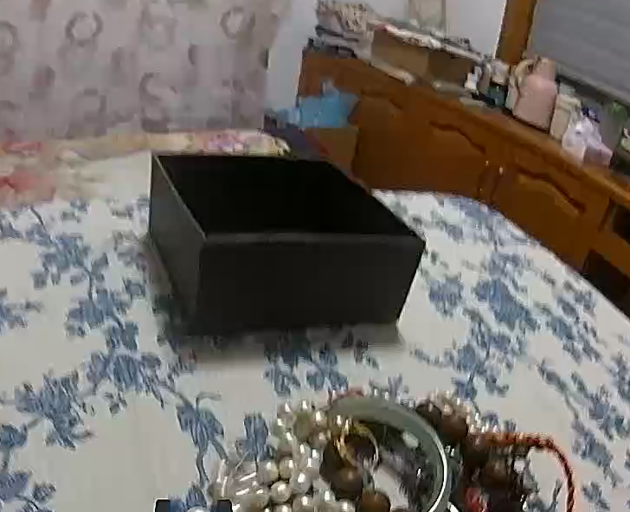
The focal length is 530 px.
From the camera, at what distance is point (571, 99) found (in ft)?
5.22

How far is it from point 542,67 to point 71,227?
1.73m

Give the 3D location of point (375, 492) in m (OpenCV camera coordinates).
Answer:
(0.026, 0.088, 0.189)

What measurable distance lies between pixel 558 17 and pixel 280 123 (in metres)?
1.21

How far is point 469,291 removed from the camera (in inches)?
15.25

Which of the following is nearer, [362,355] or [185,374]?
[185,374]

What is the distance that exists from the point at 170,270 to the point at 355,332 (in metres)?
0.11

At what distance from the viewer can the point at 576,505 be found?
0.22m

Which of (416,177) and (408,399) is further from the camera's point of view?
(416,177)

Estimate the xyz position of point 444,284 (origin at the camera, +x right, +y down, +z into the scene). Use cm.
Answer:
(9.5, 1.7, 38.4)

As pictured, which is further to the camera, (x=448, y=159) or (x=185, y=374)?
(x=448, y=159)

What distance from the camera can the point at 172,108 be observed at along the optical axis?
2.14 m

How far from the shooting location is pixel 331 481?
0.19 meters

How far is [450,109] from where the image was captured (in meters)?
1.71

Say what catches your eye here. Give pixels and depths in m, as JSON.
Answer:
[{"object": "wooden sideboard", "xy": [497, 159], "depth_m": 1.573}, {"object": "open black box", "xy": [279, 246], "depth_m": 0.254}]

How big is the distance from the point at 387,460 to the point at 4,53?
203.5cm

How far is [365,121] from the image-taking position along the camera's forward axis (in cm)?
204.9

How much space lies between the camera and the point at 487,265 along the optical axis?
0.44 metres
